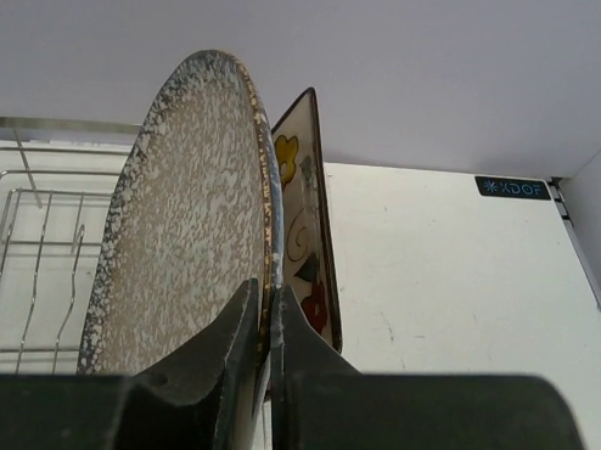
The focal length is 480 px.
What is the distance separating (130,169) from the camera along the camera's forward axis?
1.062ft

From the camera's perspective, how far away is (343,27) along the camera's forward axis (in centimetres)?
46.8

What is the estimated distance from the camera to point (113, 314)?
0.290 metres

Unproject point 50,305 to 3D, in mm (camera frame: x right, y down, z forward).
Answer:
(-242, 78, 449)

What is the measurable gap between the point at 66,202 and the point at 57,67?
0.140 meters

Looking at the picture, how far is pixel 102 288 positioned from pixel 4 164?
31.4 cm

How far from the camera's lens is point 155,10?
1.433 ft

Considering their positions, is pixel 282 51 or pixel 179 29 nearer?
pixel 179 29

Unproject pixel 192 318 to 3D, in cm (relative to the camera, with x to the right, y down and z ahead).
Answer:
(-4.8, 4.2, 21.0)

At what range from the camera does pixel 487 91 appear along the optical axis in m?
0.551

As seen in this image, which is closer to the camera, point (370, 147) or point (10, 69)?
point (10, 69)

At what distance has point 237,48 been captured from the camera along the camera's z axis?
1.573 feet

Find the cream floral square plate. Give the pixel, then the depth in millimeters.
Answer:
[304, 203], 328 millimeters

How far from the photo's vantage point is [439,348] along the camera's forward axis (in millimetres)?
510

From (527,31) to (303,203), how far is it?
1.072 feet

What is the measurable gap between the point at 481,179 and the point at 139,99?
0.454 meters

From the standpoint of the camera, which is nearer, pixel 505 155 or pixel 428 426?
pixel 428 426

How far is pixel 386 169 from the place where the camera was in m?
0.637
